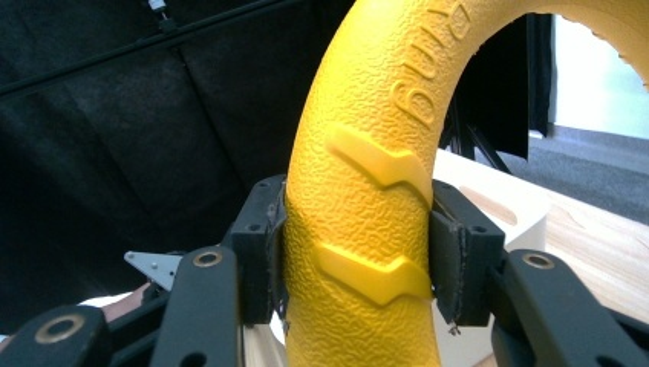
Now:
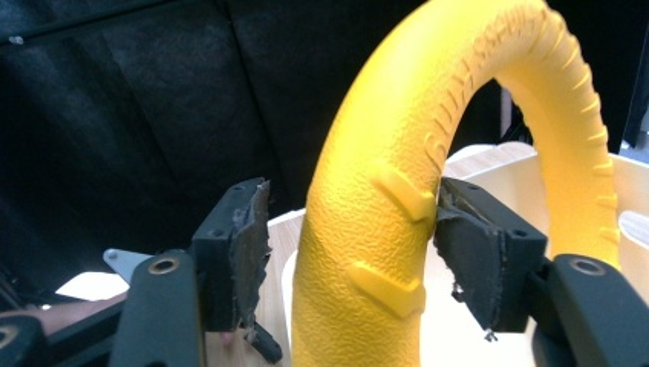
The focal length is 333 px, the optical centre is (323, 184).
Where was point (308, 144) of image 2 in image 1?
[268, 165]
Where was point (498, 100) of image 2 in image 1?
hidden
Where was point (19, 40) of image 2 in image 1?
out of view
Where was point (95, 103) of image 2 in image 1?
[63, 149]
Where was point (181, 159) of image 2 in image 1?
[150, 192]
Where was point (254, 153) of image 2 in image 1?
[219, 179]
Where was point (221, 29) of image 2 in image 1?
[176, 72]
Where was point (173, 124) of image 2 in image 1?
[140, 161]
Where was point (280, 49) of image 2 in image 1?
[233, 84]
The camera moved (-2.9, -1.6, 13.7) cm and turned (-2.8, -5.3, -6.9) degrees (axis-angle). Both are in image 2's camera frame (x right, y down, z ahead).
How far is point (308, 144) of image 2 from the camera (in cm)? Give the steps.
Same point in image 1: (268, 165)
Lens distortion: small
Without the rotation = (268, 165) rotated by (2.8, 5.3, 6.9) degrees = (303, 144)
Parallax in x = 303 - 308 = -5 px, too small to triangulate
Estimated depth ≈ 131.8 cm
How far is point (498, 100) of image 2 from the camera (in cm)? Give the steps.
Same point in image 1: hidden, so can't triangulate
Estimated depth ≈ 140.6 cm
